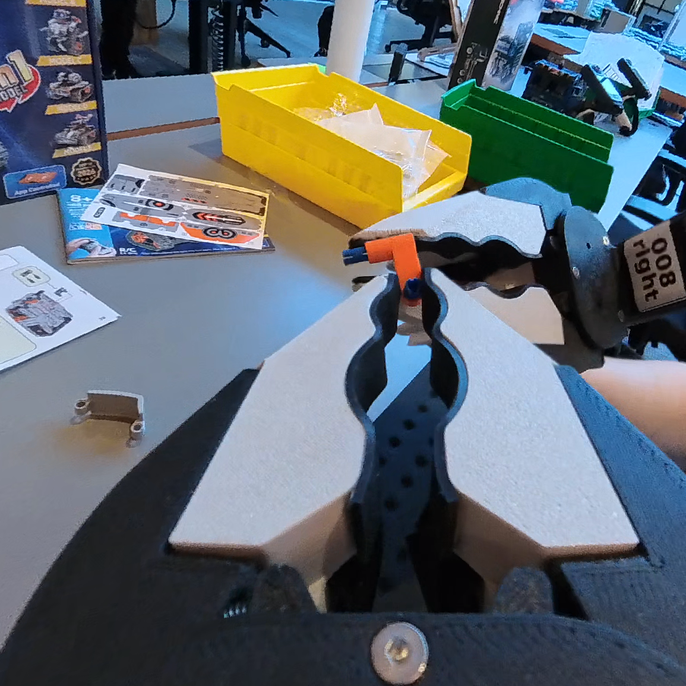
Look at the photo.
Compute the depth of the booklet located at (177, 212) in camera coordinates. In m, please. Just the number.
0.544
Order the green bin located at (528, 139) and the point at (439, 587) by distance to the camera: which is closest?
point at (439, 587)
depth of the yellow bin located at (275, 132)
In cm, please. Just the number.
59.2
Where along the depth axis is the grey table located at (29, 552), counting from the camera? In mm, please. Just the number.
290
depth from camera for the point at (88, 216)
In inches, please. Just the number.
19.8
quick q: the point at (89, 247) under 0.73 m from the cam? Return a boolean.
true
